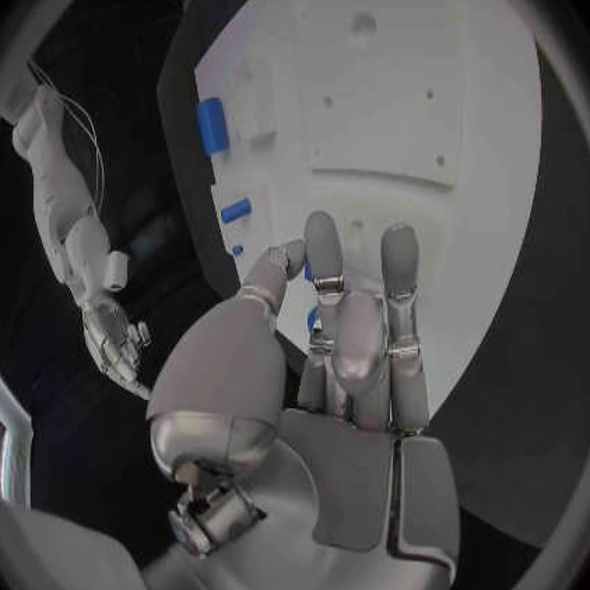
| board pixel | column 373, row 122 |
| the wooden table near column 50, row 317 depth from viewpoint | no wooden table visible |
